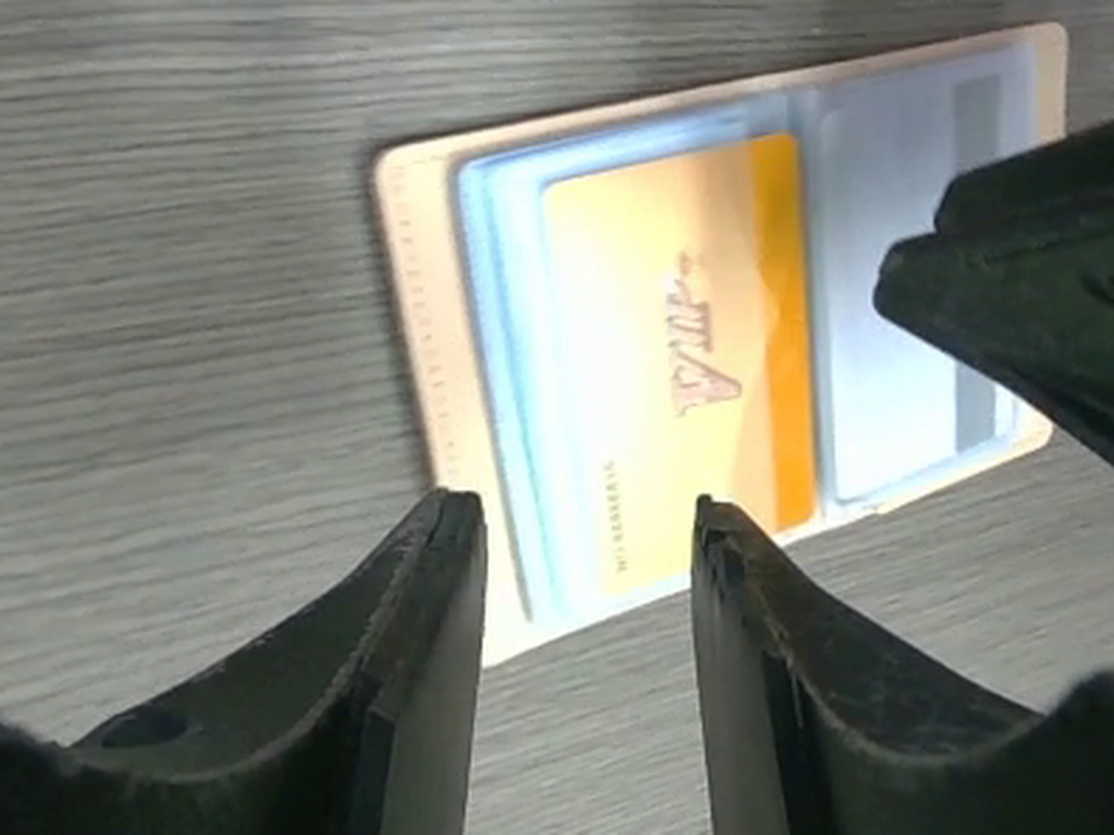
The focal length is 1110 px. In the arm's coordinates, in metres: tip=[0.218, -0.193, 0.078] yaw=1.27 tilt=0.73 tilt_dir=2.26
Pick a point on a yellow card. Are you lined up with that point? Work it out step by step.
Yellow card: at (678, 252)
Going straight down, the gripper lands at: (437, 400)
Offset right in the image ≈ 0.047 m
Offset up in the image ≈ 0.024 m
Image right, in the arm's axes = (cos(yaw), sin(yaw)) = (cos(1.27), sin(1.27)) = (0.296, 0.955)
Image up, in the arm's axes = (-sin(yaw), cos(yaw)) = (-0.955, 0.296)
Move = offset right · image right + offset up · image up = 0.047 · (0.296, 0.955) + 0.024 · (-0.955, 0.296) = (-0.009, 0.052) m
Goal = tip + move = (0.218, -0.193) + (-0.009, 0.052) = (0.209, -0.141) m
Distance to move = √((-0.009)² + 0.052²) = 0.053 m
Lined up (within 0.02 m)? 0.053 ≥ 0.02, so no
